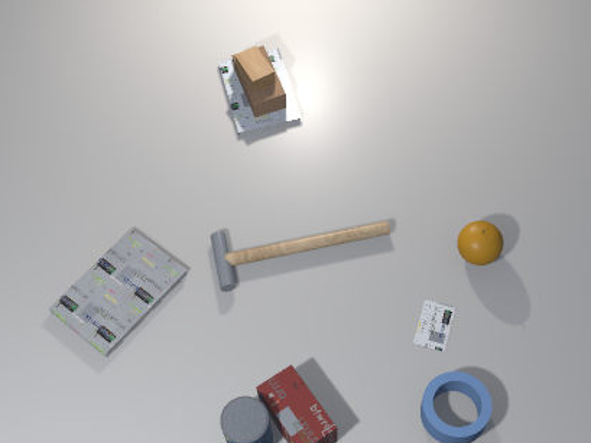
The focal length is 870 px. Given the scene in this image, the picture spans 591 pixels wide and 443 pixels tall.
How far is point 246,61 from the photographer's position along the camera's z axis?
66.52 inches

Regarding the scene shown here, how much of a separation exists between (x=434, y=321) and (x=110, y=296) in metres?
0.564

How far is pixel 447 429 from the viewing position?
1.342 meters

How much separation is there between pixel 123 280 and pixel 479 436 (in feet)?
2.170

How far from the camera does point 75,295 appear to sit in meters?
1.527

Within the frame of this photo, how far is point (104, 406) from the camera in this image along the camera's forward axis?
1.436 meters

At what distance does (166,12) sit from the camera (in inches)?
74.19

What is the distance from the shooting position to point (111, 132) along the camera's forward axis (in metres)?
1.727

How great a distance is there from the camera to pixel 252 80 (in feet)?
5.463

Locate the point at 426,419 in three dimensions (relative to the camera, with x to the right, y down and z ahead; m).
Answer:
(0.206, 0.310, 1.356)

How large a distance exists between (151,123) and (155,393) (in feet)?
1.851

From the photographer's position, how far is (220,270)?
5.018 feet

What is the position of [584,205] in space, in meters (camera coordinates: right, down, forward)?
(0.524, -0.028, 1.593)

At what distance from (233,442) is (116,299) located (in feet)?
1.216
